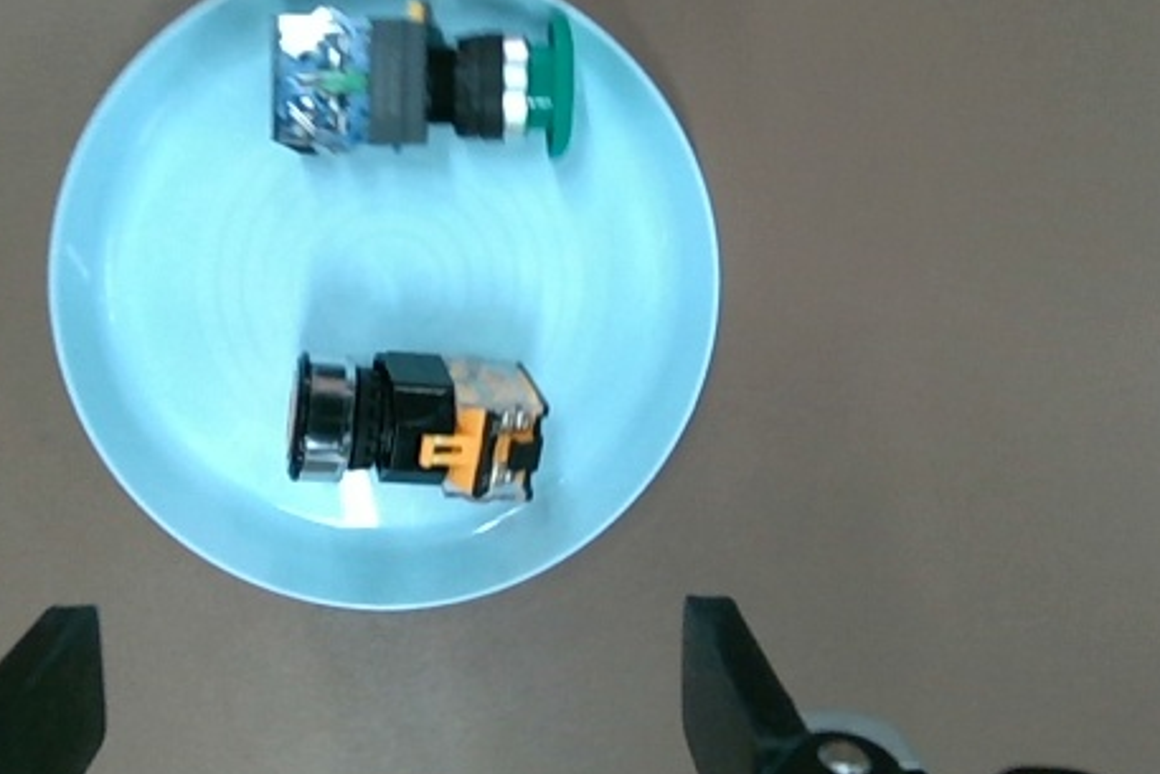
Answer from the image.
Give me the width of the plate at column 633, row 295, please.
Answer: ~7.2 inches.
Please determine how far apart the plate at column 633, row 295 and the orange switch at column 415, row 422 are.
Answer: ~3.0 inches.
